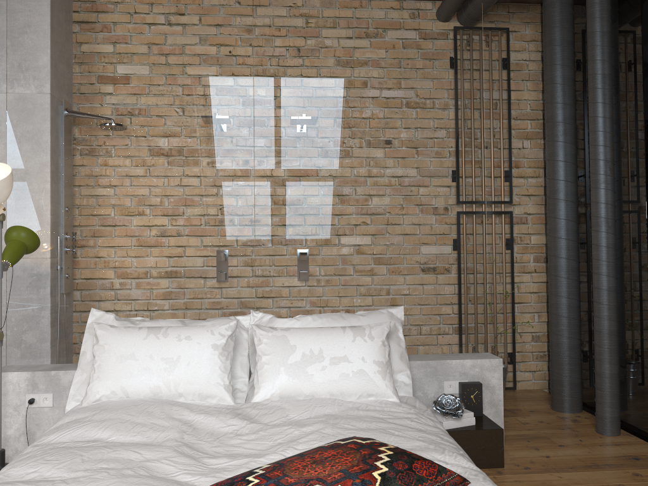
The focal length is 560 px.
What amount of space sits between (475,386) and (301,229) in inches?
52.3

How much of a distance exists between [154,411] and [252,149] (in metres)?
1.60

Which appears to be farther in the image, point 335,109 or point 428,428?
point 335,109

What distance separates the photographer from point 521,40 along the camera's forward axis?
4585 mm

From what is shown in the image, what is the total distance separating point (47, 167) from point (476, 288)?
263 cm

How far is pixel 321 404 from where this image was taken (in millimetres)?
2573

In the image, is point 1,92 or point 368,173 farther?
point 1,92

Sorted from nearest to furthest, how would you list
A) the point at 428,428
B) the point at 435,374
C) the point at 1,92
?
1. the point at 428,428
2. the point at 435,374
3. the point at 1,92

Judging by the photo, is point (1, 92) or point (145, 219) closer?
point (145, 219)

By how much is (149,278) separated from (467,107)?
2.17 meters

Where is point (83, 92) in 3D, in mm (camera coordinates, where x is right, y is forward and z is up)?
(-1398, 3257, 872)

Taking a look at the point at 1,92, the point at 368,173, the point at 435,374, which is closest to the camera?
the point at 435,374

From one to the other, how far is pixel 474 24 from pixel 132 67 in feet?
6.83

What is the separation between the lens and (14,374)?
2990 mm

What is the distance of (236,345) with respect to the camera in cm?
299

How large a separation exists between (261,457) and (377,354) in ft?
3.19

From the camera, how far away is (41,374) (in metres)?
3.00

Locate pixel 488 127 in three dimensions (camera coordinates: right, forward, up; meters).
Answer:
(1.30, 4.46, 0.92)

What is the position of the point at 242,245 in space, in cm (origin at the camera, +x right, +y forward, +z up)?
(-48, 331, -2)

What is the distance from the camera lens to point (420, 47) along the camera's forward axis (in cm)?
343

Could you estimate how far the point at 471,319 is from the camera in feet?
11.2

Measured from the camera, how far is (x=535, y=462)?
2943mm

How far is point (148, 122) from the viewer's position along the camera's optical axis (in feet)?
10.8
